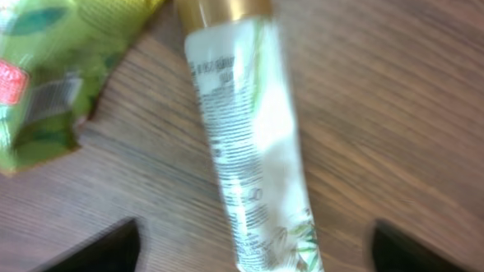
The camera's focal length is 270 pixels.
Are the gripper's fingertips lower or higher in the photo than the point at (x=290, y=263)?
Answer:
Higher.
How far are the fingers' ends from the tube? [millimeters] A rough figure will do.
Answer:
75 millimetres.
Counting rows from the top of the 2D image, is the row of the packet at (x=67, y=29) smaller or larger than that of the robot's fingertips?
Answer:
Smaller.
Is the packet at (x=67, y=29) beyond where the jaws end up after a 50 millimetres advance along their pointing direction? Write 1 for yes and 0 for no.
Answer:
0
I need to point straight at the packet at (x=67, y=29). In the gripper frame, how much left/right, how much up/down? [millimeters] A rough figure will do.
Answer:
Left: 74 millimetres, then up: 66 millimetres.
